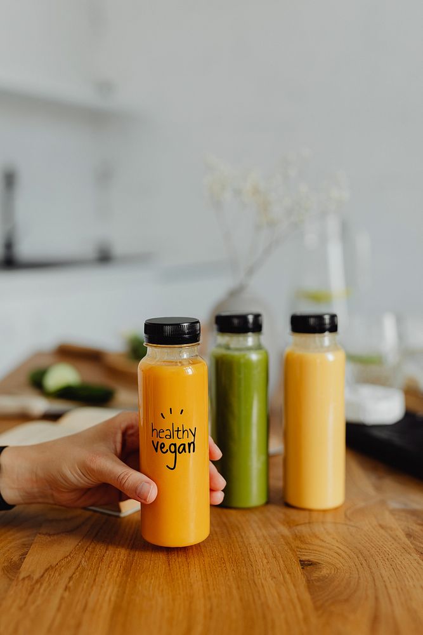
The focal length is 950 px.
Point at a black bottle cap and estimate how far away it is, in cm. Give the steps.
Location: (172, 331)
Edges: (144, 331), (200, 330)
Size in the image = sqrt((200 - 144)**2 + (331 - 330)**2) = 56 px
Actual size ~ 4.1 cm
Distance = focal length * actual size / size in the image = 950 * 4.1 / 56 = 69.6 cm
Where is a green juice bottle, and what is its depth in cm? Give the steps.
Location: (241, 407)
Edges: (235, 314), (245, 507)
Size in the image = sqrt((245 - 235)**2 + (507 - 314)**2) = 193 px
Actual size ~ 16.1 cm
Distance = focal length * actual size / size in the image = 950 * 16.1 / 193 = 79.2 cm
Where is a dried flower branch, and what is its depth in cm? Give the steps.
Location: (266, 207)
Edges: (220, 228), (343, 173)
Size in the image = sqrt((343 - 220)**2 + (228 - 173)**2) = 135 px
Actual size ~ 16.1 cm
Distance = focal length * actual size / size in the image = 950 * 16.1 / 135 = 113.3 cm
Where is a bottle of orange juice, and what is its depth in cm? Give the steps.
Location: (174, 432)
Edges: (170, 317), (178, 546)
Size in the image = sqrt((178 - 170)**2 + (546 - 317)**2) = 229 px
Actual size ~ 17.1 cm
Distance = focal length * actual size / size in the image = 950 * 17.1 / 229 = 70.9 cm
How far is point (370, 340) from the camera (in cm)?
110.5
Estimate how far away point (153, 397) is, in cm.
70.7
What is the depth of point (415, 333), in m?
1.164
